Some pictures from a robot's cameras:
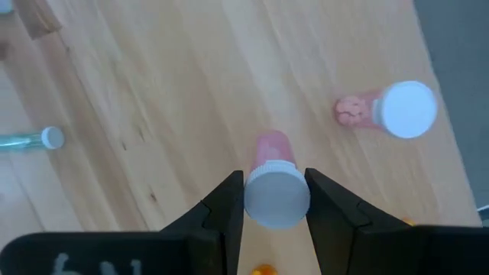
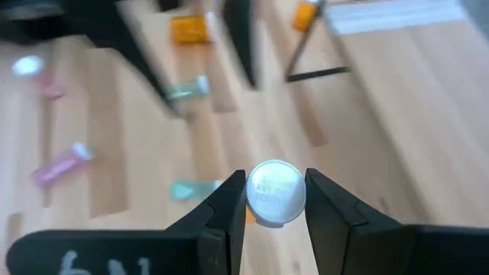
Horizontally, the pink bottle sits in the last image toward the left.
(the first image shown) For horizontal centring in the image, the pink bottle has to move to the left.
